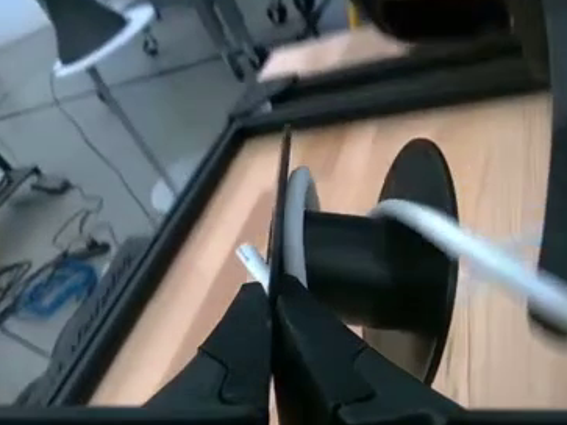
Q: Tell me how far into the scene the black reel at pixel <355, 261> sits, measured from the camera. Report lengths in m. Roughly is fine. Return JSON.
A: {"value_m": 0.12}
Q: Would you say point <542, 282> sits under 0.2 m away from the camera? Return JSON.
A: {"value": true}
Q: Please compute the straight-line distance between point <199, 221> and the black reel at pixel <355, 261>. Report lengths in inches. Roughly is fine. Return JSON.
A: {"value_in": 13}
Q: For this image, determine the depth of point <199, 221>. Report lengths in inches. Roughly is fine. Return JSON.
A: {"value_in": 17}
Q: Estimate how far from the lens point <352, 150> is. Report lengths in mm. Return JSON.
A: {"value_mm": 426}
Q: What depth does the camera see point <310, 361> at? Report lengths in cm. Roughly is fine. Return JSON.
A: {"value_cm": 7}
